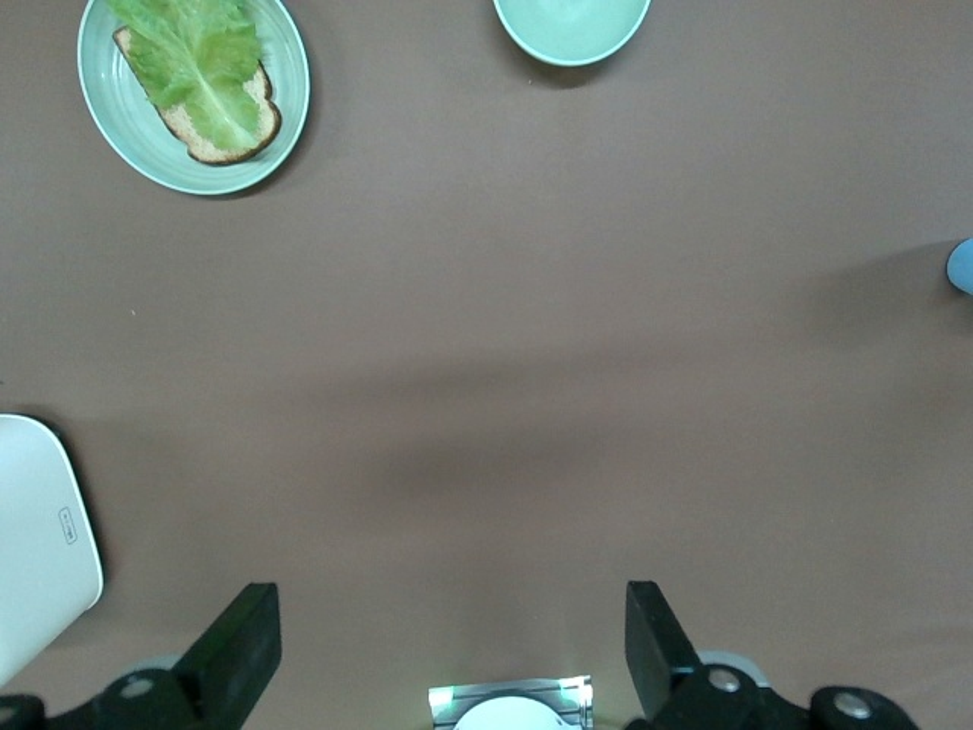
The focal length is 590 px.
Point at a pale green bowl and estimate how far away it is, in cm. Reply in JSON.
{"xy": [563, 31], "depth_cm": 51.9}
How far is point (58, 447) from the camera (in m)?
0.600
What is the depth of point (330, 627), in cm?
67.7
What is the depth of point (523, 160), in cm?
55.9
